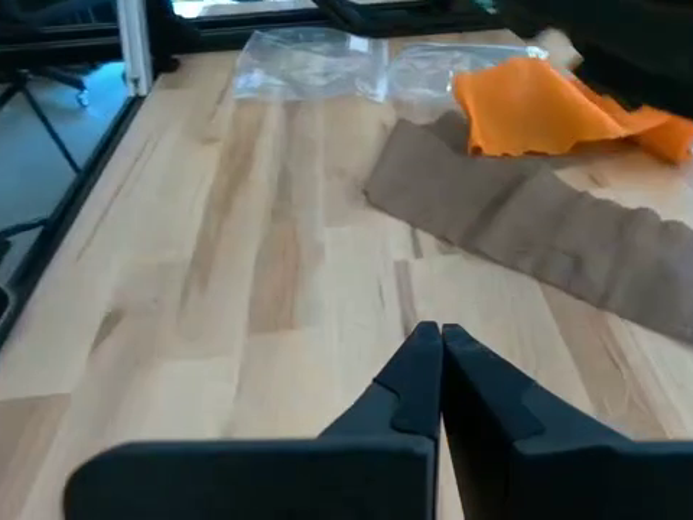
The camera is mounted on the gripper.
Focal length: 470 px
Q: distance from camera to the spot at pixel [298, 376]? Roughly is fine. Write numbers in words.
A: two hundred forty-seven millimetres
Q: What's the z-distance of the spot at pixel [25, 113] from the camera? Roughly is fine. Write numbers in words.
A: two thousand one hundred fifty-one millimetres
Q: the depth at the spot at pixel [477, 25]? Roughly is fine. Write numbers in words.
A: five hundred sixty-six millimetres
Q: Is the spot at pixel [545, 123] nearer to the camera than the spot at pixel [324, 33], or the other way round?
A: the spot at pixel [545, 123]
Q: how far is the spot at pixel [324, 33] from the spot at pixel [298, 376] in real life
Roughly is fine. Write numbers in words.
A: four hundred forty-four millimetres
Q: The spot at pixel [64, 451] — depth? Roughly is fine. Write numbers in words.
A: two hundred thirty-four millimetres
